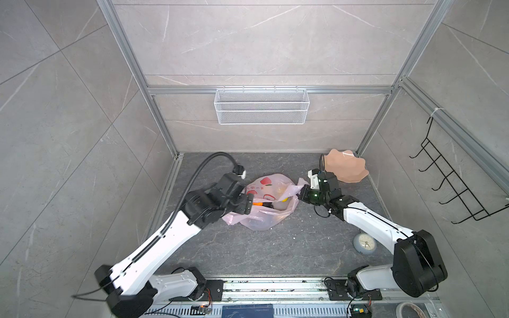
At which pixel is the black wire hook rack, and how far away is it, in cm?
(461, 190), 64.7 cm
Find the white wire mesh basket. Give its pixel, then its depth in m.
(286, 109), 0.951 m
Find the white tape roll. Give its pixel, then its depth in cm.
(399, 308), 70.2 cm
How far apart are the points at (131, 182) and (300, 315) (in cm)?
87.7
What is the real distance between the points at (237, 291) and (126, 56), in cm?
105.8
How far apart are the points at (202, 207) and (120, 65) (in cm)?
77.2
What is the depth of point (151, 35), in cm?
77.0
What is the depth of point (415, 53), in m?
0.807
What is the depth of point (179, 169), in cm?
115.3
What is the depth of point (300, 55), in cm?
82.8
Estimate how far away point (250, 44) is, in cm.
79.4
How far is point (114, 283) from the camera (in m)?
0.379
